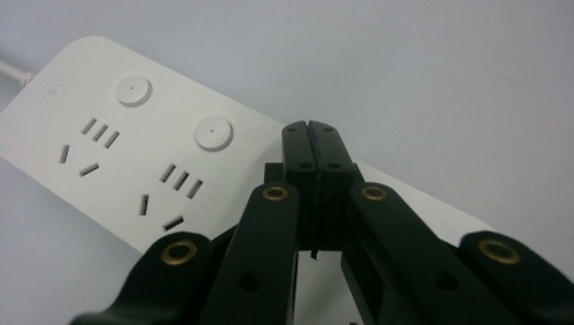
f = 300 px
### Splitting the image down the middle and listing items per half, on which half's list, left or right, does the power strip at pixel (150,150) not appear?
right

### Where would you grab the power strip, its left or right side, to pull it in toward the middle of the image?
right

